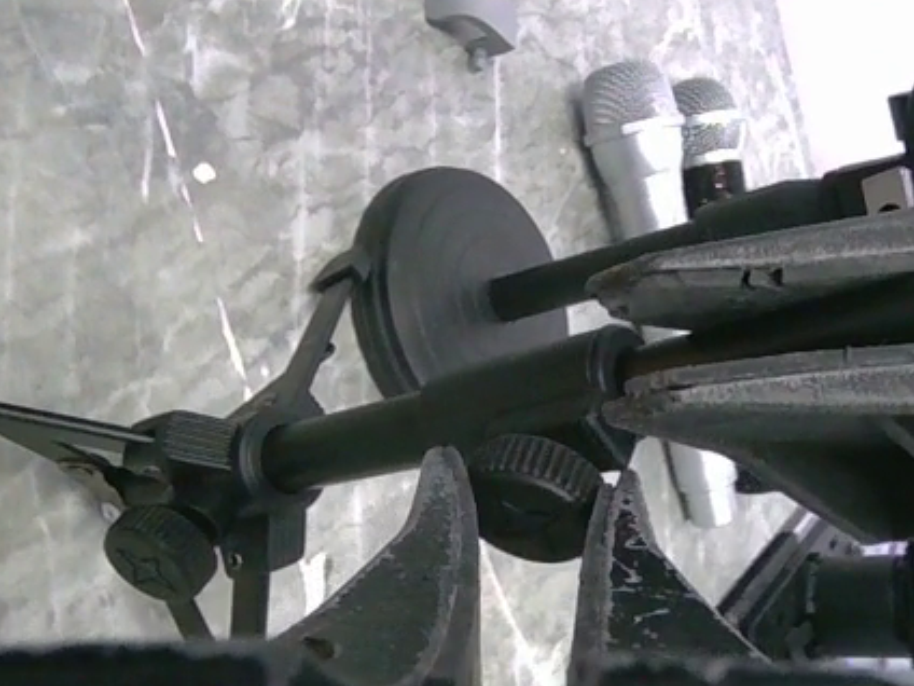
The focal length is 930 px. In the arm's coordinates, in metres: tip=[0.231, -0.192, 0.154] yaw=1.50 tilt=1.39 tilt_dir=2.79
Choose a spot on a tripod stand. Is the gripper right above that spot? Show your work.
Tripod stand: pixel (393, 419)
Going straight down, the gripper lands at: (554, 479)
Gap right in the picture ≈ -0.006 m
Gap up in the picture ≈ 0.014 m
Picture right, in the arm's axes = (cos(yaw), sin(yaw)) = (cos(1.50), sin(1.50)) = (0.071, 0.997)
Picture up, in the arm's axes = (-sin(yaw), cos(yaw)) = (-0.997, 0.071)
Move = gap right × picture right + gap up × picture up = -0.006 × (0.071, 0.997) + 0.014 × (-0.997, 0.071) = (-0.014, -0.005) m
New position = tip + move = (0.231, -0.192) + (-0.014, -0.005) = (0.217, -0.197) m
Distance to move = √((-0.014)² + (-0.005)²) = 0.015 m
Lined up (within 0.02 m)? 0.015 < 0.02, so yes
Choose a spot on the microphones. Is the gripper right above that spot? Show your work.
Microphones: pixel (630, 106)
Going straight down, the gripper lands at: (554, 479)
Gap right in the picture ≈ 0.194 m
Gap up in the picture ≈ 0.231 m
Picture right, in the arm's axes = (cos(yaw), sin(yaw)) = (cos(1.50), sin(1.50)) = (0.071, 0.997)
Picture up, in the arm's axes = (-sin(yaw), cos(yaw)) = (-0.997, 0.071)
Move = gap right × picture right + gap up × picture up = 0.194 × (0.071, 0.997) + 0.231 × (-0.997, 0.071) = (-0.217, 0.210) m
New position = tip + move = (0.231, -0.192) + (-0.217, 0.210) = (0.014, 0.018) m
Distance to move = √((-0.217)² + 0.210²) = 0.302 m
Lined up (within 0.02 m)? 0.302 ≥ 0.02, so no
